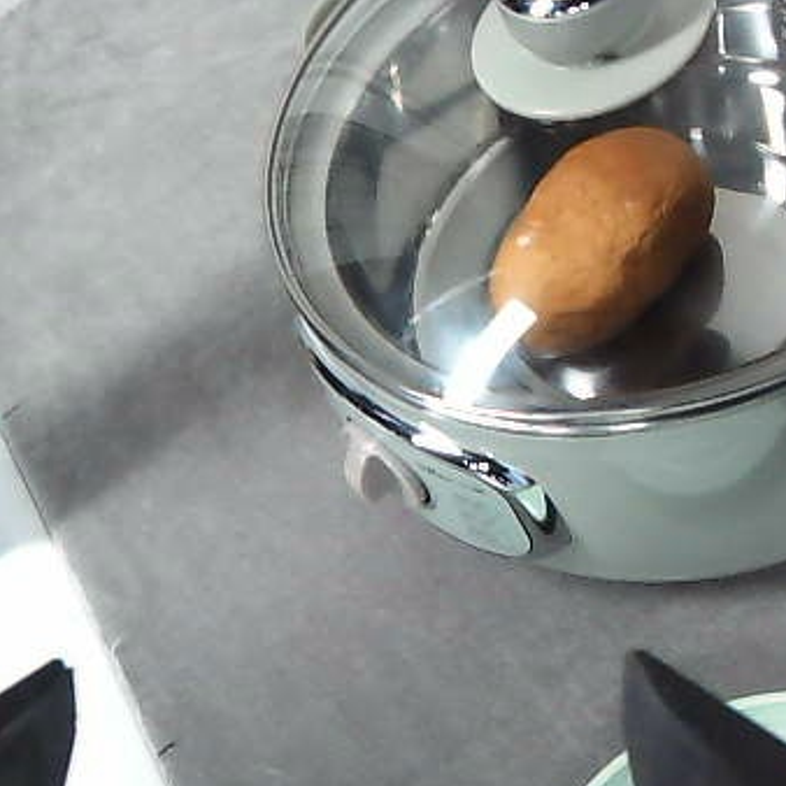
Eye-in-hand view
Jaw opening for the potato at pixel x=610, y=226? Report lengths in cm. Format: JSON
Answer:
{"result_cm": 8}
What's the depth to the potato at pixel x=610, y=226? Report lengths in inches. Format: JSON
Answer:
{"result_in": 14}
